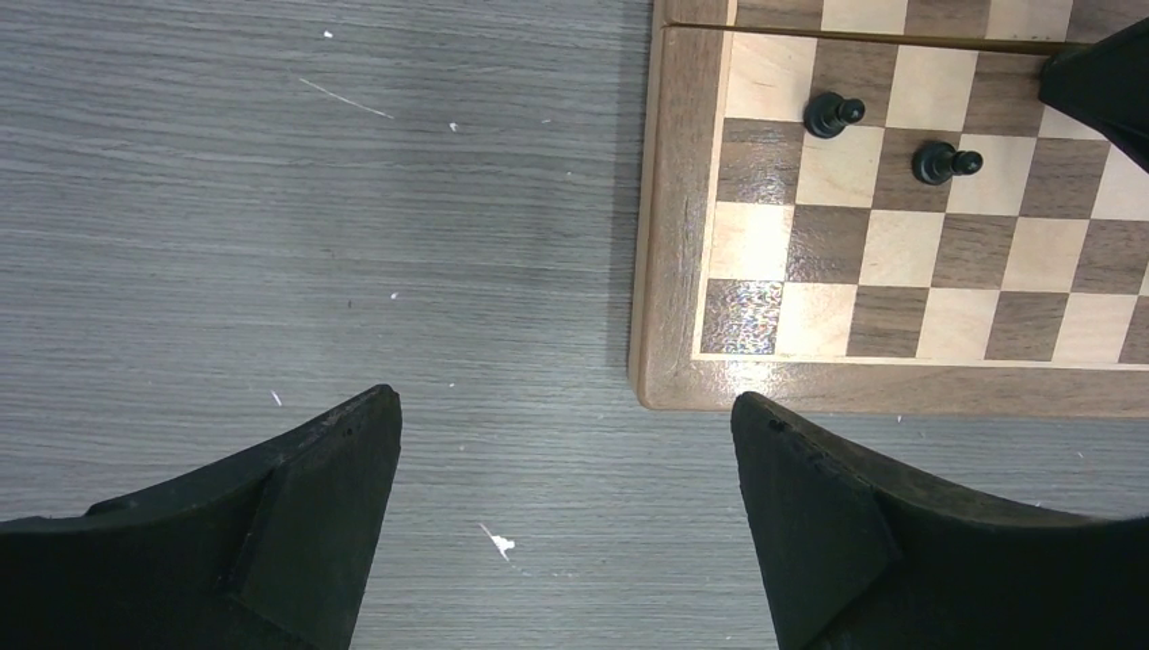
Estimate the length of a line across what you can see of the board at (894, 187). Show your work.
True span ≈ 14.4 cm
Edge pixels: (889, 412), (898, 45)
Span in pixels = √((898 - 889)² + (412 - 45)²) = 367 px
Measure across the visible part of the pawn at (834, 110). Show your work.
True span ≈ 2.0 cm
Edge pixels: (806, 128), (853, 99)
Span in pixels = √((853 - 806)² + (128 - 99)²) = 55 px
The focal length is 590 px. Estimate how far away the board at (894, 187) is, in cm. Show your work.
Distance = focal length · true span / span in pixels = 590 · 14.4 / 367 = 23.1 cm
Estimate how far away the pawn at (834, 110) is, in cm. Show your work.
Distance = focal length · true span / span in pixels = 590 · 2.0 / 55 = 21.5 cm
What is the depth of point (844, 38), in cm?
20.7
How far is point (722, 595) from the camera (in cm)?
29.5
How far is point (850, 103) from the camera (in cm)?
19.3
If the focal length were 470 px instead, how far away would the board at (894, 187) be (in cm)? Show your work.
Distance = focal length · true span / span in pixels = 470 · 14.4 / 367 = 18.4 cm
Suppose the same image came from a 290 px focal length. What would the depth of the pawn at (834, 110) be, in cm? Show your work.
Distance = focal length · true span / span in pixels = 290 · 2.0 / 55 = 10.5 cm
